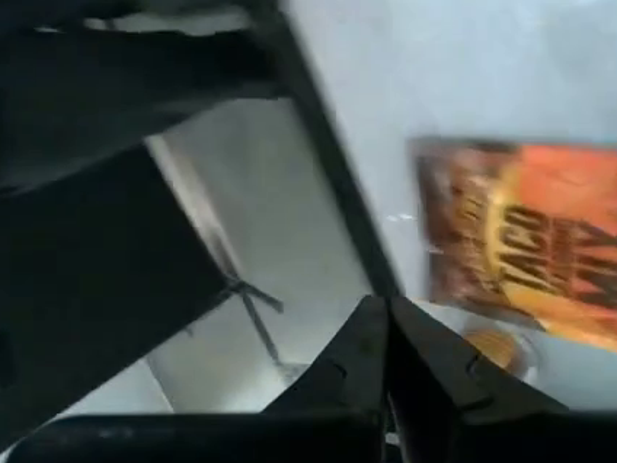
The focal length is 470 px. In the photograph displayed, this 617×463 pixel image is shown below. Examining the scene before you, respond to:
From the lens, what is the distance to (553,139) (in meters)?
0.167

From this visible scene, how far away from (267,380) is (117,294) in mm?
751

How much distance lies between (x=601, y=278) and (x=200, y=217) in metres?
1.709

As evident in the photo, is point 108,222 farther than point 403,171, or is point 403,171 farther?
point 108,222

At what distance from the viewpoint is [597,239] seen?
167mm

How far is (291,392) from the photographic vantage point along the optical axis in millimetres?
63

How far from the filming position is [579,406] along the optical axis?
0.671 ft

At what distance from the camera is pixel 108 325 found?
1.510 m

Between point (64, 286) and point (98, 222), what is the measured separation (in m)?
0.214

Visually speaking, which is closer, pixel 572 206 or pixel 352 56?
pixel 572 206

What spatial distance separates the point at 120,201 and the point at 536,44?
156.0 centimetres

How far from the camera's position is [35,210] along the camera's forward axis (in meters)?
1.403

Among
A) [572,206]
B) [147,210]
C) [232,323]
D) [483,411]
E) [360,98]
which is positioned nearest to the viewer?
[483,411]

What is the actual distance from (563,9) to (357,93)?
0.092m

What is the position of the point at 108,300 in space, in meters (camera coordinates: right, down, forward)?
(-0.618, 0.215, 1.516)

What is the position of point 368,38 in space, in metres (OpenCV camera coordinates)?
(0.026, -0.083, 0.201)

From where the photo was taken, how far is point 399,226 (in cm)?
23.3

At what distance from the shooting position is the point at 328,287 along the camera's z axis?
150.5cm

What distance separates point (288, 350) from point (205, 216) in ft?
1.947

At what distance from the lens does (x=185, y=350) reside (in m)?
2.393

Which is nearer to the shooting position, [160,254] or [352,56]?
[352,56]

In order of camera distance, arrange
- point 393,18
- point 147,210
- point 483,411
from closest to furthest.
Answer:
point 483,411, point 393,18, point 147,210

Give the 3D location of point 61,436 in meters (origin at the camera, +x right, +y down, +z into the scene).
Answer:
(-0.018, 0.015, 0.036)
